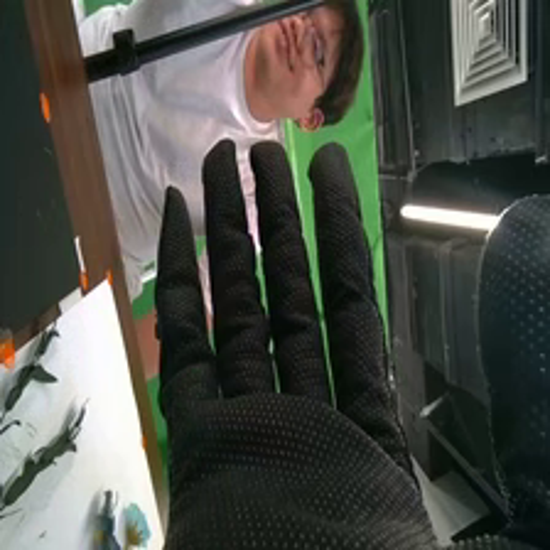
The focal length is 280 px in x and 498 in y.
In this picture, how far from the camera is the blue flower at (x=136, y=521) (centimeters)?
34.1cm

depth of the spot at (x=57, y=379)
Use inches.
10.1in

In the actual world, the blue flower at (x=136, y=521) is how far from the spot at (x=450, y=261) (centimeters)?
225.8cm

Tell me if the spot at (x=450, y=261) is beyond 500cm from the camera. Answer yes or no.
No

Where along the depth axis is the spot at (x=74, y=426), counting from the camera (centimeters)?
27.3cm

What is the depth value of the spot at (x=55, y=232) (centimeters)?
28.5cm

